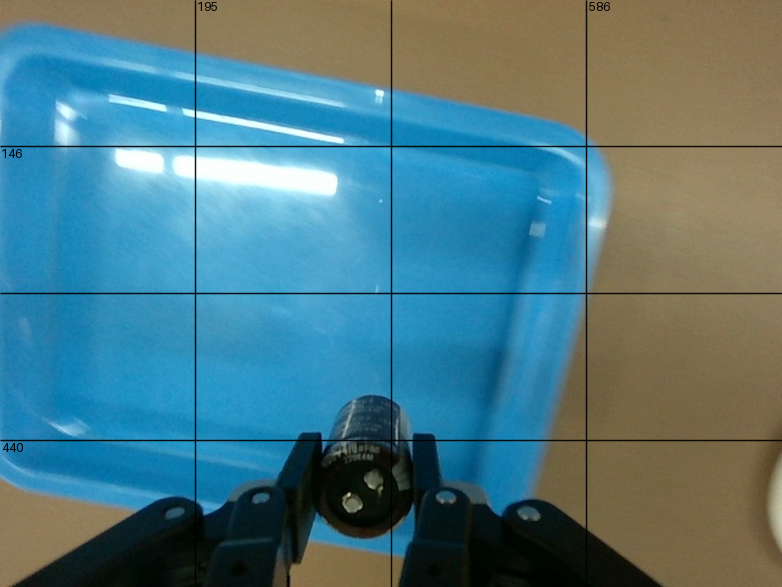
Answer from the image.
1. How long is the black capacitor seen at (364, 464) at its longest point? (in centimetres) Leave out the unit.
4.6
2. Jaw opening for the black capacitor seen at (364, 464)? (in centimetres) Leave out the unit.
2.6
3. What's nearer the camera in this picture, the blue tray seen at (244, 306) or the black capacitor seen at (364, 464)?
black capacitor
